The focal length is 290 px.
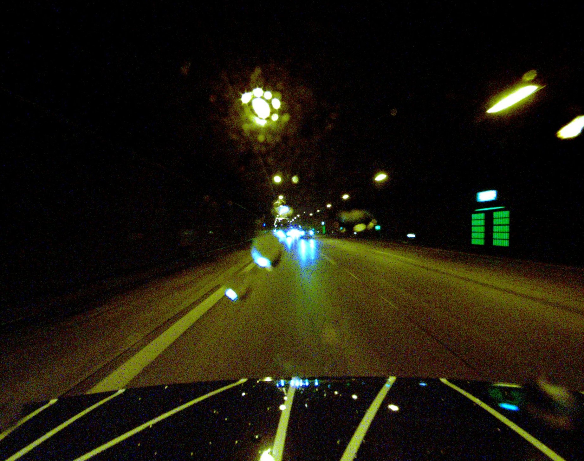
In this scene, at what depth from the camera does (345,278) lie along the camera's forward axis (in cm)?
935

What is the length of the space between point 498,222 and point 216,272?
14.1 meters

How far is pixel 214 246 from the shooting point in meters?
20.6

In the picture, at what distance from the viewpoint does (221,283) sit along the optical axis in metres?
9.39

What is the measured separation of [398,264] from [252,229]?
3344 centimetres

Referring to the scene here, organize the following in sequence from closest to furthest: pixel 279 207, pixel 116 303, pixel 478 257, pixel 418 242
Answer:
pixel 116 303 < pixel 478 257 < pixel 418 242 < pixel 279 207

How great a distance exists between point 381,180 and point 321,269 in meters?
11.3

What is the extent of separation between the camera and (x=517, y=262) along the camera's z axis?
1123 centimetres

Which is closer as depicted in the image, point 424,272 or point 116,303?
point 116,303

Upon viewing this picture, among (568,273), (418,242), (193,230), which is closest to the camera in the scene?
(568,273)

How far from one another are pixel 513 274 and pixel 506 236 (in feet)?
21.1

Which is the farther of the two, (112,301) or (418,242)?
(418,242)

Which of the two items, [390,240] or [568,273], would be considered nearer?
[568,273]

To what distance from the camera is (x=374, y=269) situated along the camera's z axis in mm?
11063

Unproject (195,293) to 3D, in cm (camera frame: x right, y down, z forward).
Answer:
(-267, 173, 797)

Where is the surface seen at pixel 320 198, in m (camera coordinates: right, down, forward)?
(3.25, -3.64, 32.83)

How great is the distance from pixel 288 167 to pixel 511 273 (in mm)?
11208

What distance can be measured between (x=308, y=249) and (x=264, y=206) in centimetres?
2453

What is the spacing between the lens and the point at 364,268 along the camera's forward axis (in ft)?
37.3

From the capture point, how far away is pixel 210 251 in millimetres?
19500

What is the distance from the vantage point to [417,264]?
11980mm

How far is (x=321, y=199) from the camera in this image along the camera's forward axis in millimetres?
33867

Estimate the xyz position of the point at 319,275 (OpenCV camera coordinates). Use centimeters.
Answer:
(95, 156, 1006)
